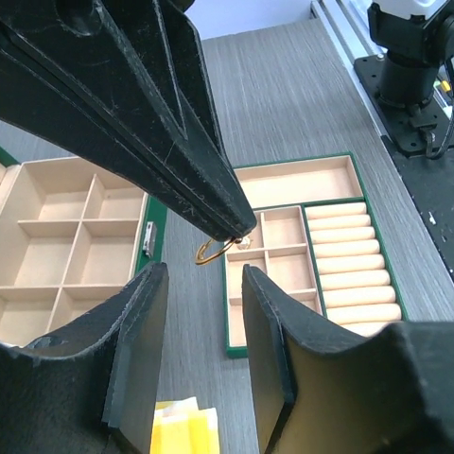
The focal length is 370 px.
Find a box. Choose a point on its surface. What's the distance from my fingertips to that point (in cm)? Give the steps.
Where the fingertips would meet: pixel (203, 274), depth ≈ 14.9 cm
Box: pixel (317, 243), depth ≈ 36.5 cm
Forward = object depth - fingertip depth = 36.5 - 14.9 = 21.6 cm
Right of the fingertips ≈ 10.7 cm
Down from the fingertips ≈ -0.4 cm
Total distance = √(forward² + right² + down²) = √(21.6² + 10.7² + (-0.4)²) = 24.1 cm
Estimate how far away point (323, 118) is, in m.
0.491
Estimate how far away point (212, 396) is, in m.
0.316
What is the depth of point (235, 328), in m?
0.339
